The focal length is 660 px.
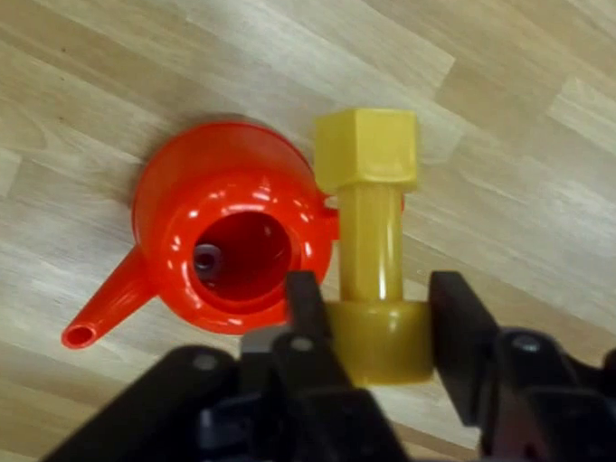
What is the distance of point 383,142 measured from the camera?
0.545 feet

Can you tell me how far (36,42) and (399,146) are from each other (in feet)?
0.82

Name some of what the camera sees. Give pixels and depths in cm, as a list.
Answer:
- bar [372,241]: 16.7 cm
- teapot [181,188]: 31.3 cm

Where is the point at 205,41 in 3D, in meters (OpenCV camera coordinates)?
(-0.056, -0.104, 0.360)

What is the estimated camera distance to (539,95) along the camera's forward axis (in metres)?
0.42

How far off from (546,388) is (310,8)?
29.8cm

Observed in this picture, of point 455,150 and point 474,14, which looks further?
point 455,150

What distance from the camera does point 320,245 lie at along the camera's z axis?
0.33 meters

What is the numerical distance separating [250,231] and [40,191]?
0.12m

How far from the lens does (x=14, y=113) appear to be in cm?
34.8

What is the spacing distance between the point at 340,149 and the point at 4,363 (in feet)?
1.06

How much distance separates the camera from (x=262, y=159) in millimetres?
325

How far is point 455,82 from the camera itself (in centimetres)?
40.1

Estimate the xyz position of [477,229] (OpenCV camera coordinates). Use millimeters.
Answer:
(109, -1, 443)

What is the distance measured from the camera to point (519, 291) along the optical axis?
18.56 inches

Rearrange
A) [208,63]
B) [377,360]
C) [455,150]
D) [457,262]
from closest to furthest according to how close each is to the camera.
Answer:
[377,360]
[208,63]
[455,150]
[457,262]

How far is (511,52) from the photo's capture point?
402mm

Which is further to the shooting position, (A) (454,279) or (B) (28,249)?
(B) (28,249)
